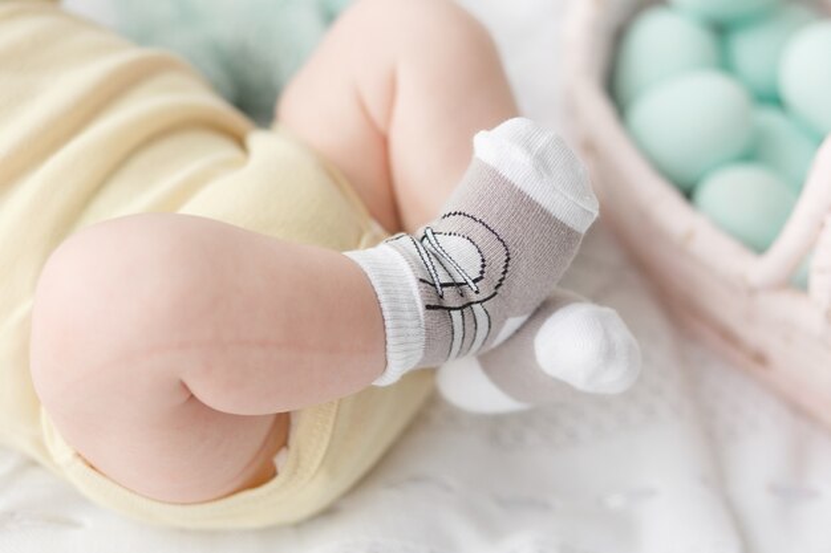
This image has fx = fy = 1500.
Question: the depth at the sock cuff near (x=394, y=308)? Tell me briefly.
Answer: It's about 430 millimetres away.

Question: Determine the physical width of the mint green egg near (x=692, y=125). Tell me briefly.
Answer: 39 millimetres

